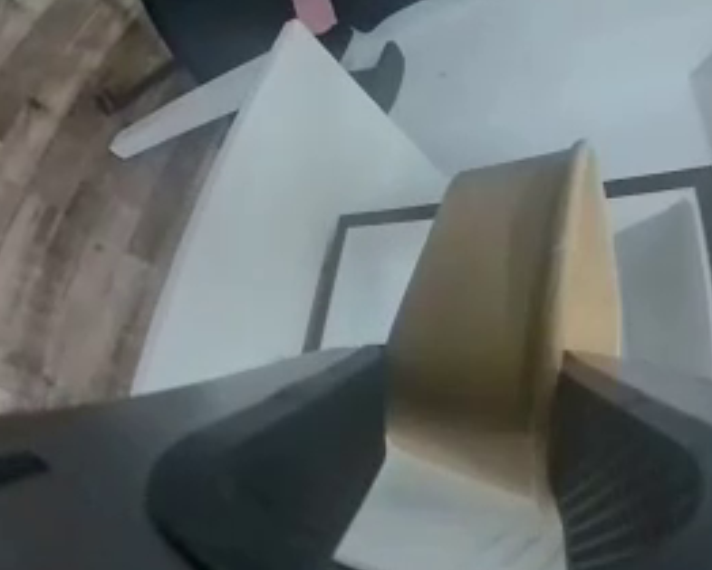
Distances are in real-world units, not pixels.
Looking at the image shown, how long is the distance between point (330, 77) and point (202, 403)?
0.632m

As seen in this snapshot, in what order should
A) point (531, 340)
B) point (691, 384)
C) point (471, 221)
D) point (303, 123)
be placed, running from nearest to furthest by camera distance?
point (691, 384) < point (531, 340) < point (471, 221) < point (303, 123)

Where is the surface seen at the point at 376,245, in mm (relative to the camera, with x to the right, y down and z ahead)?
(26, -51, 554)

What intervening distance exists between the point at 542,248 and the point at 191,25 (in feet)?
3.205

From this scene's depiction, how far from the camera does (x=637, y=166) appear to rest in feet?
2.341

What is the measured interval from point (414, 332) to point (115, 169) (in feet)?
4.165

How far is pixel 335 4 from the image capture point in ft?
3.249

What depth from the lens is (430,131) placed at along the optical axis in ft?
2.950

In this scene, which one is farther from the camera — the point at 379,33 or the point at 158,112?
the point at 379,33

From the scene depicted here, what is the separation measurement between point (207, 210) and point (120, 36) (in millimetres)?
964

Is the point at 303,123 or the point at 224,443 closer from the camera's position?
the point at 224,443

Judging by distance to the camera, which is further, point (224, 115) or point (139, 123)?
point (139, 123)

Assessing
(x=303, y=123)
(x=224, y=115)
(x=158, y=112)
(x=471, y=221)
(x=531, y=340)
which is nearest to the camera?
(x=531, y=340)

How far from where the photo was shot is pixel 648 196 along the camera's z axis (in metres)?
0.314

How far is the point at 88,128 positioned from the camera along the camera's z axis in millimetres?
1049

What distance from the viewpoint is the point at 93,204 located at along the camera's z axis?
3.619ft

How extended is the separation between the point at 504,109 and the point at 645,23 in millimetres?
381

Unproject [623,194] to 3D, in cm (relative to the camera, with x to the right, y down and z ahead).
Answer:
(25.1, -7.6, 32.7)

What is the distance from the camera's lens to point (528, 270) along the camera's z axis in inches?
4.18

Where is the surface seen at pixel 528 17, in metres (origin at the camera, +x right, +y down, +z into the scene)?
(0.402, -0.646, 0.793)

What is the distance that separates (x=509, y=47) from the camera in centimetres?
80.7

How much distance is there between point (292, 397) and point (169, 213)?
131.3 cm

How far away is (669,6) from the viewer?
1.862 feet
